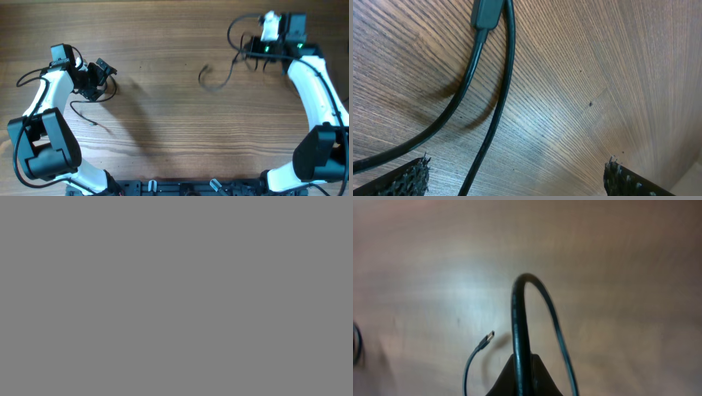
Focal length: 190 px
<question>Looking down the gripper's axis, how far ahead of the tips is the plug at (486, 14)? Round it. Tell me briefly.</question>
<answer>5 cm more.</answer>
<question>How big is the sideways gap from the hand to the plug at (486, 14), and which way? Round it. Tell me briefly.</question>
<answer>2 cm to the left or so.</answer>
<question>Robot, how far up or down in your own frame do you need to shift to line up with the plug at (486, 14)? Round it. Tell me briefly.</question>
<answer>That's 7 cm up, gripper frame.</answer>
